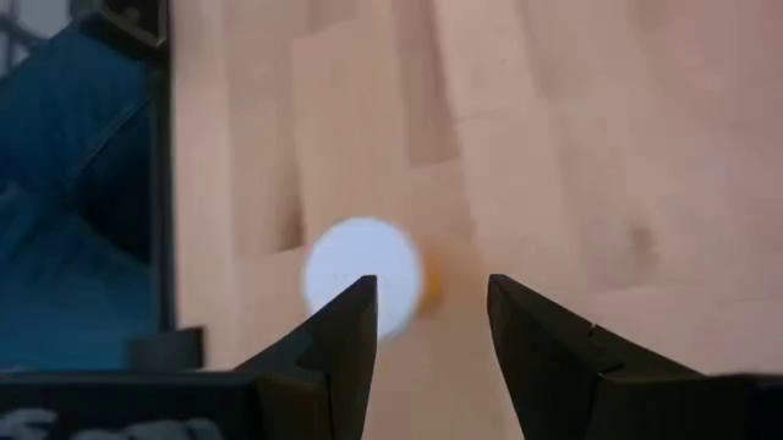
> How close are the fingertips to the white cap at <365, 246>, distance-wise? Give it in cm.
5.7
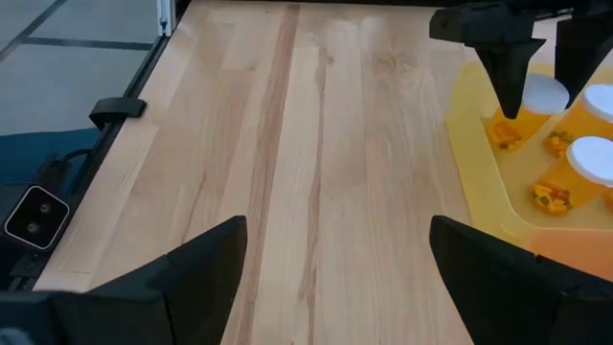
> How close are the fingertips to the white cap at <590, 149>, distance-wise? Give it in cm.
26.1
